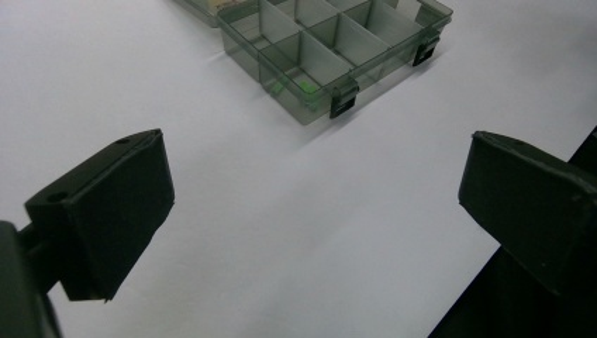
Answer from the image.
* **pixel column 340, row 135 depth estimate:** 26.3 cm
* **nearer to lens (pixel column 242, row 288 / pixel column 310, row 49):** Pixel column 242, row 288
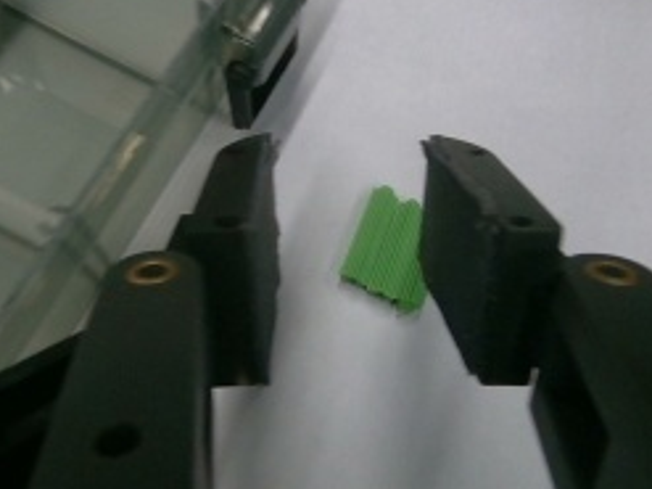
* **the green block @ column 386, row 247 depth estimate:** 13.5 cm
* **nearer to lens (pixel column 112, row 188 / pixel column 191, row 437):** Pixel column 191, row 437
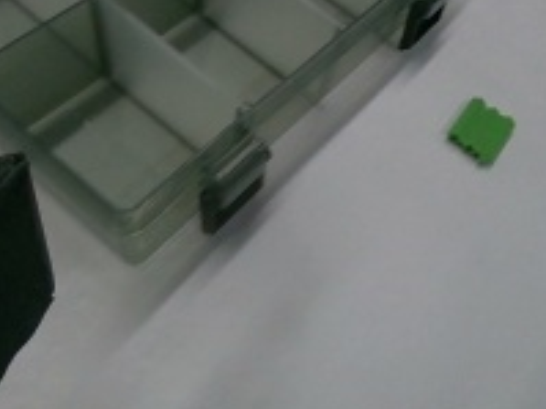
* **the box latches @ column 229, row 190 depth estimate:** 18.0 cm
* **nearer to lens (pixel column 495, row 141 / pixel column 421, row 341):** Pixel column 421, row 341
